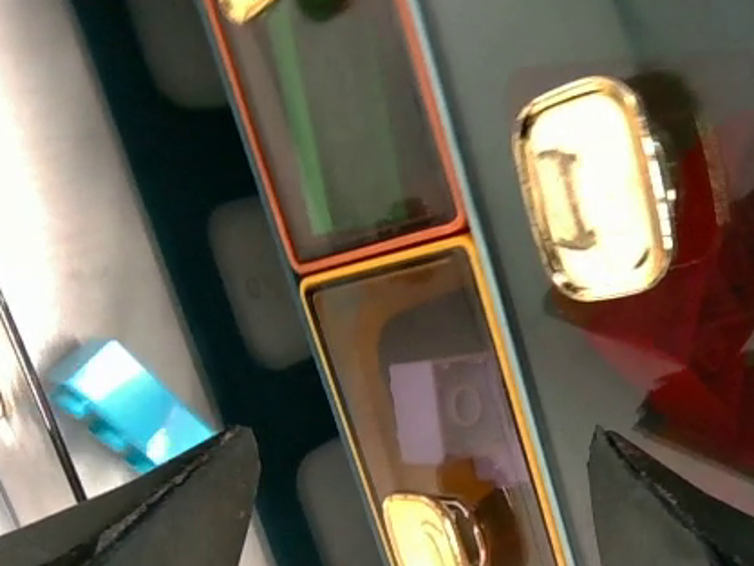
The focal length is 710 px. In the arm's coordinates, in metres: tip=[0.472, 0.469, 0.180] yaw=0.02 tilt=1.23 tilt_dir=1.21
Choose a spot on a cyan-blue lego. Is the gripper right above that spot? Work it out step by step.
Cyan-blue lego: at (102, 387)
Going straight down, the gripper lands at: (138, 459)
Offset right in the image ≈ -0.019 m
Offset up in the image ≈ 0.022 m
Image right, in the arm's axes = (cos(yaw), sin(yaw)) = (cos(0.02), sin(0.02)) = (1.000, 0.020)
Image up, in the arm's axes = (-sin(yaw), cos(yaw)) = (-0.020, 1.000)
Move = offset right × image right + offset up × image up = -0.019 × (1.000, 0.020) + 0.022 × (-0.020, 1.000) = (-0.019, 0.022) m
Target = tip + move = (0.472, 0.469) + (-0.019, 0.022) = (0.453, 0.491) m
Length of the move = √((-0.019)² + 0.022²) = 0.029 m
Lined up (within 0.02 m)? 0.029 ≥ 0.02, so no
